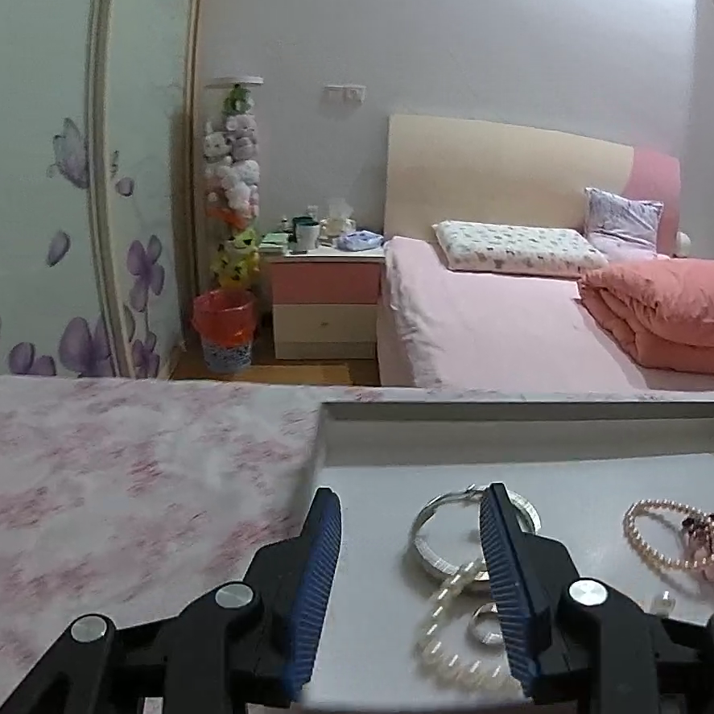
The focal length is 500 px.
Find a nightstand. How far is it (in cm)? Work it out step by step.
Pixel: (324, 294)
Edges: (323, 246), (325, 358)
Apparent size = √((325 - 323)² + (358 - 246)²) = 112 px
Real size ≈ 47.1 cm
Depth = focal length × real size / apparent size = 500 × 47.1 / 112 = 210.3 cm
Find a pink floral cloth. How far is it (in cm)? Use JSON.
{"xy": [34, 505], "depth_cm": 24.3}
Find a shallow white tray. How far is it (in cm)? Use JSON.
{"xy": [583, 461], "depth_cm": 33.6}
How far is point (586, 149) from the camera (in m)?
2.069
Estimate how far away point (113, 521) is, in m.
0.247
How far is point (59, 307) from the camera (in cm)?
107.0
